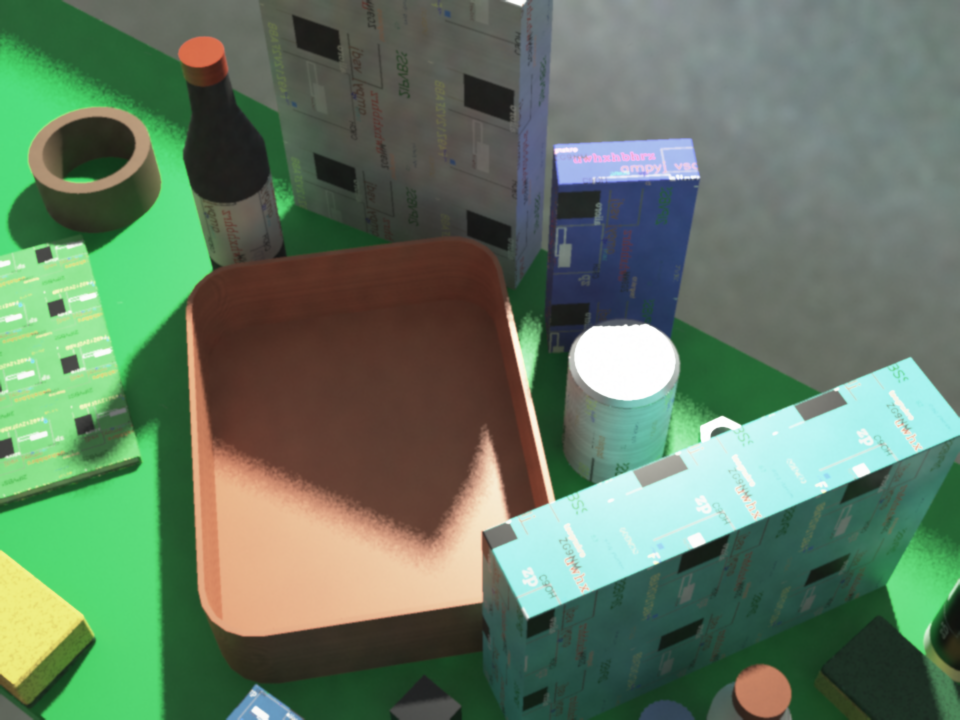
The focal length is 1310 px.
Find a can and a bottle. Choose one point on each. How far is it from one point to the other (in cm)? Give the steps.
Can: pixel (618, 398), depth ≈ 85.8 cm
Bottle: pixel (227, 164), depth ≈ 92.9 cm
Gap in the image plane ≈ 31.5 cm
Depth gap = 92.9 - 85.8 = 7.1 cm
Straight-line distance = sqrt(gap in the image plane^2 + depth gap^2) = sqrt(31.5^2 + 7.1^2) = 32.3 cm
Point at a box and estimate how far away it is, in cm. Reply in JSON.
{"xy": [710, 547], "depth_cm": 70.8}
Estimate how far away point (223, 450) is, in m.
0.96
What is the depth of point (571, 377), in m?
0.88
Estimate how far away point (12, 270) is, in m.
1.05
